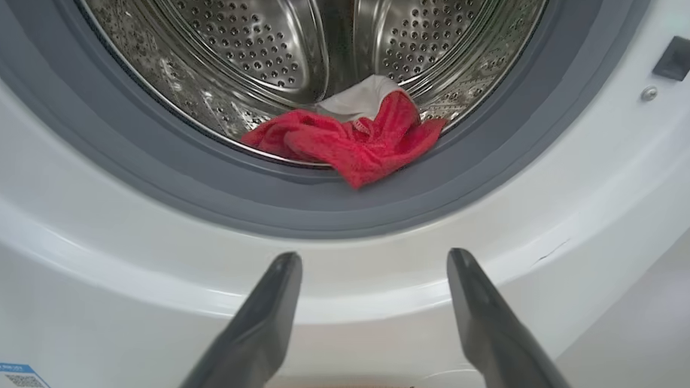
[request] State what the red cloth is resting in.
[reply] The washing machine's drum opening
[request] The spot at (x=347, y=362) — depth?
[reply] Around 353 millimetres.
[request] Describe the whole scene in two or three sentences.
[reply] A gripper with two dark fingers is facing the open front of a white washing machine. A red and white cloth lies at the lower edge of the shiny metal drum, partly over the grey rubber seal.
[request] Estimate the distance from the camera to the spot at (x=467, y=70).
[reply] It's 518 millimetres away.
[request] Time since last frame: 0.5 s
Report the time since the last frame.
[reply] The time since the last frame is 0.5 s.
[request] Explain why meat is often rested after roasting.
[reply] Resting lets the juices settle so that less of them run out when the meat is cut.
[request] Is the spot at (x=254, y=195) or is the drum at (x=243, y=25) the farther one from the camera?
[reply] The drum at (x=243, y=25) is the more distant one.
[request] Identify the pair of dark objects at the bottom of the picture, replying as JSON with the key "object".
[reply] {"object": "gripper fingers"}
